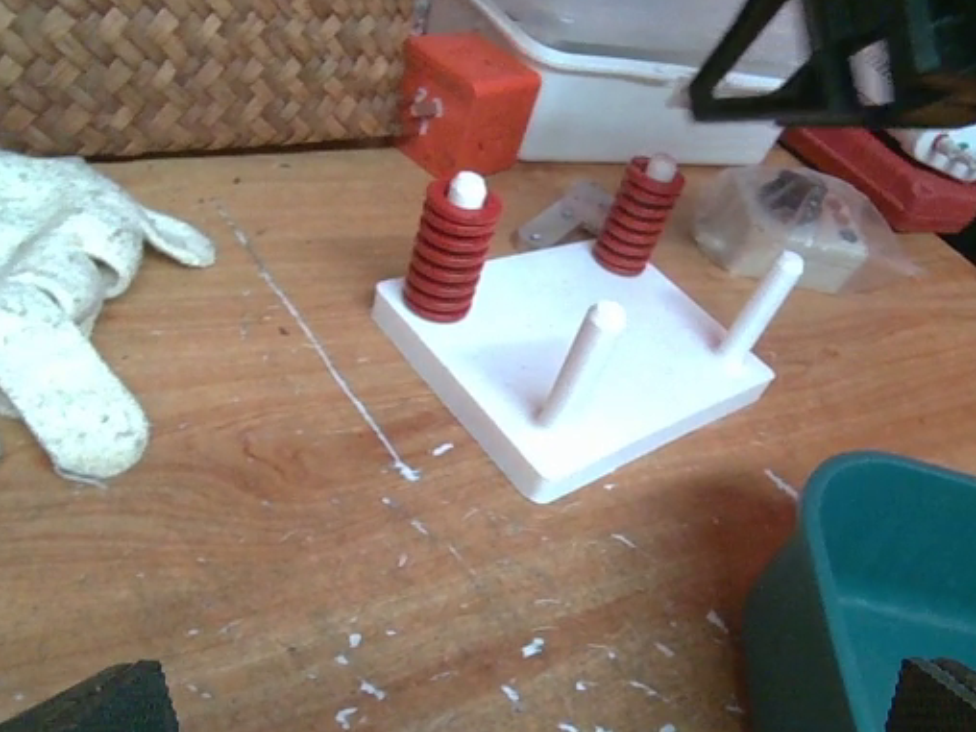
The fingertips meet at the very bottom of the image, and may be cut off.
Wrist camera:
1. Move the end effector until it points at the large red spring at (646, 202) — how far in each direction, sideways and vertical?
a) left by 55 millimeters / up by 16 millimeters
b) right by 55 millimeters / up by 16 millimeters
b
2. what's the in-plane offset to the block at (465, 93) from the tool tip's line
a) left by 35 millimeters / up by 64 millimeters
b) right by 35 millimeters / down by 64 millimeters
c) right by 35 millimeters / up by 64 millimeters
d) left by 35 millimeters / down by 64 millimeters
a
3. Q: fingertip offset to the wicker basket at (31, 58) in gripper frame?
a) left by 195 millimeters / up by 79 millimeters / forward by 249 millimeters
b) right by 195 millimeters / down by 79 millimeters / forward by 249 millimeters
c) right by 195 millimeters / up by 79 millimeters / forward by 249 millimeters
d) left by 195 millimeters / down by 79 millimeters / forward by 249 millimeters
a
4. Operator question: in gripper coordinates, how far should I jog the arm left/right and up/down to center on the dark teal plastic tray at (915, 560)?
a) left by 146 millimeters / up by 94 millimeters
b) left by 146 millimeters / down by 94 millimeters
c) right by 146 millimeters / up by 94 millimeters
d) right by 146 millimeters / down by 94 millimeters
d
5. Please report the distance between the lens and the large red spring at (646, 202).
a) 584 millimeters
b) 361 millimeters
b
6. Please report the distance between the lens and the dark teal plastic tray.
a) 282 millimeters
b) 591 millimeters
a
